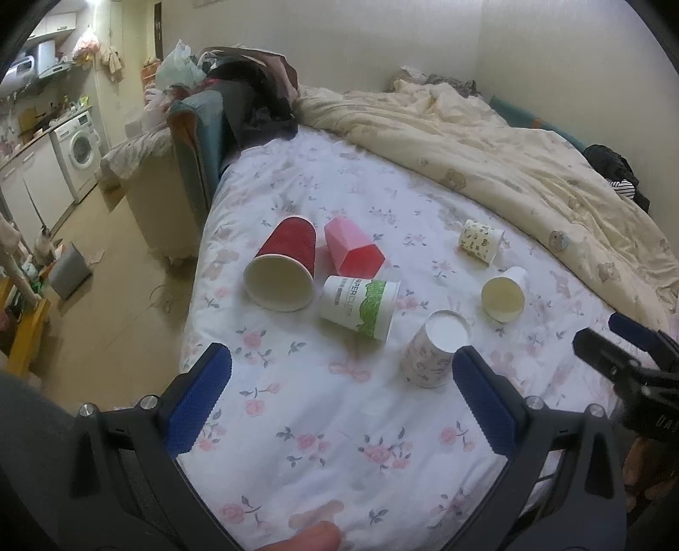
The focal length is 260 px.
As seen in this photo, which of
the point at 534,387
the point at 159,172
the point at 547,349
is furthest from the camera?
the point at 159,172

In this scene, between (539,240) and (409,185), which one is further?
(409,185)

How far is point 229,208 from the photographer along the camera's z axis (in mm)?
440

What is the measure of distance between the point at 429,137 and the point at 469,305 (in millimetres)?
496

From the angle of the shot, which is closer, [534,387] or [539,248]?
[534,387]

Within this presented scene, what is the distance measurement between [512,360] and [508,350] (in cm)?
1.6

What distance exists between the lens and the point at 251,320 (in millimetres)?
302

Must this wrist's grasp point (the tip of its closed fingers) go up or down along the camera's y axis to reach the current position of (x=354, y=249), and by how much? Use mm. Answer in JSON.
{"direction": "up", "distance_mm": 64}

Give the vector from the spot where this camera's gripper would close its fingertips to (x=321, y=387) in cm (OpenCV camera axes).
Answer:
(-2.1, 8.5, 12.1)

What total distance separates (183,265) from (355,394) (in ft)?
3.295

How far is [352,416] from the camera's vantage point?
0.234 meters

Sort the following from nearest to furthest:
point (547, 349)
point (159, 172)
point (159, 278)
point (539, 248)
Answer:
point (547, 349)
point (539, 248)
point (159, 172)
point (159, 278)

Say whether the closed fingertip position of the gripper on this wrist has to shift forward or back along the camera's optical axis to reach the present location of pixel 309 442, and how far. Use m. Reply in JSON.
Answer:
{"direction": "forward", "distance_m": 0.078}

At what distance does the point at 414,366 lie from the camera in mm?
259

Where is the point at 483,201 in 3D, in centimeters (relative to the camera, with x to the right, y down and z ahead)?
(32.5, -16.1, 51.9)

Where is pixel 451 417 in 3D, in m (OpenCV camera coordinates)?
(0.120, 0.159, 0.235)

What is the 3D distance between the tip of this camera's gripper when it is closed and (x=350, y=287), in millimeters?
154

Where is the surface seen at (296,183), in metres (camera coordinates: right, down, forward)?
(-0.096, -0.191, 0.535)

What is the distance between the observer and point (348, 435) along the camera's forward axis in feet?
0.718

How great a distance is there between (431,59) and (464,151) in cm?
124.5

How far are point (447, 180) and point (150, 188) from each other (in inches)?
33.71

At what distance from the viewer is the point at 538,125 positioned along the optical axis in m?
0.879

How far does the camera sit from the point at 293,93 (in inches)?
39.56

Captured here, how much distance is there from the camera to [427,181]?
602 mm

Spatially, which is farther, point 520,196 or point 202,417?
point 520,196

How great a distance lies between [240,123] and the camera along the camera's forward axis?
2.009 feet

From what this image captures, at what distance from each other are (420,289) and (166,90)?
37.89 inches
